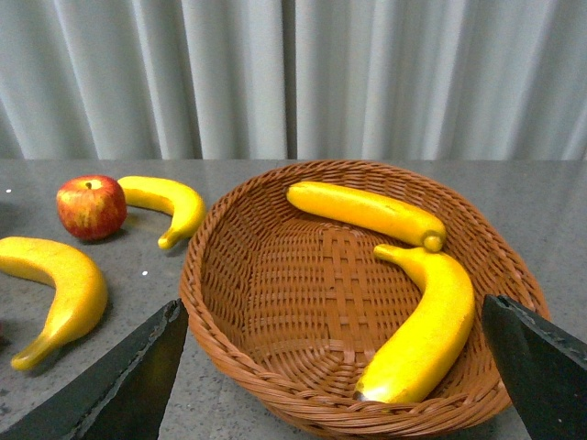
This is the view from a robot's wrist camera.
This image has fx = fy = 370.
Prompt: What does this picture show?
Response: A brown woven basket with yellow fruit in it sits on a grey speckled surface, with bananas and a red apple to its left and dark gripper fingers at the lower edges.

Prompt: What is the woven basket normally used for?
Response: Holding or carrying things

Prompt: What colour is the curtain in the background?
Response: Pale grey

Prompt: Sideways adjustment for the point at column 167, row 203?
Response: left 16.7 centimeters

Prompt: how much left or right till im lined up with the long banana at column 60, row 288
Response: left 20.5 centimeters

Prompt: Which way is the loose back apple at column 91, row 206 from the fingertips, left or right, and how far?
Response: left 23.1 centimeters

